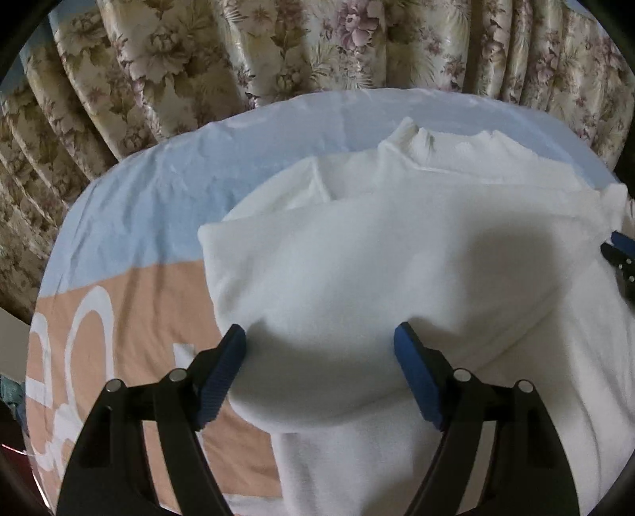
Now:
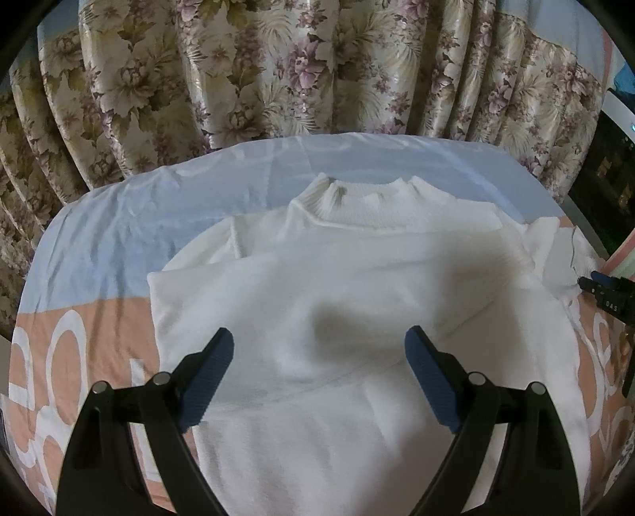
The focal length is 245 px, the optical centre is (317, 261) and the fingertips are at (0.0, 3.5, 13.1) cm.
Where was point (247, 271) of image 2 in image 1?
[345, 216]
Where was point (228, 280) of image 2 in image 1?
[318, 229]
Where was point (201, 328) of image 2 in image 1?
[290, 296]
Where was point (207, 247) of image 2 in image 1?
[284, 191]
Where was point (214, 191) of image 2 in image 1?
[278, 138]
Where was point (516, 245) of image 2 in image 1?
[597, 208]
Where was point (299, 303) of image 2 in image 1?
[425, 256]
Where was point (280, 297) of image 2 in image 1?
[399, 249]
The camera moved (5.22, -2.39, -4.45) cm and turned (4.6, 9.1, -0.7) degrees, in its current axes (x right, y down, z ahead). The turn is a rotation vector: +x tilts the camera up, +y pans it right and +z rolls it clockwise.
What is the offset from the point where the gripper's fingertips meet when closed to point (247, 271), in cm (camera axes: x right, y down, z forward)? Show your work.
In image 1: (345, 216)
Lens distortion: small
Without the rotation = (345, 216) rotated by (-4.6, -9.1, 0.7) degrees = (306, 236)
Parallax in x = 306 - 247 = 59 px
Pixels from centre = 306 - 317 = -11 px
Depth = (focal length * move right - pixels from centre * move ahead) / parallax = (245 * 5.22 - (-11) * (-4.45)) / 59 = (1278.9 - 48.95) / 59 = 1229.95 / 59 = 20.8 cm
Right of the camera ~ -6.2 cm
Down from the camera ~ 0.9 cm
Offset = (right, down, depth) - fingertips = (-6.2, 0.9, 20.8) - (0.0, 3.5, 13.1) = (-6.2, -2.6, 7.7) cm
Between the fingers? no
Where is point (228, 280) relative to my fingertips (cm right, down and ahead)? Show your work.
In image 1: (318, 229)
Lens distortion: too large to triangulate
Estimated depth ~ 18.9 cm
Right of the camera ~ -7.3 cm
Down from the camera ~ 1.6 cm
Offset = (right, down, depth) - fingertips = (-7.3, 1.6, 18.9) - (0.0, 3.5, 13.1) = (-7.3, -1.9, 5.8) cm
Between the fingers? no
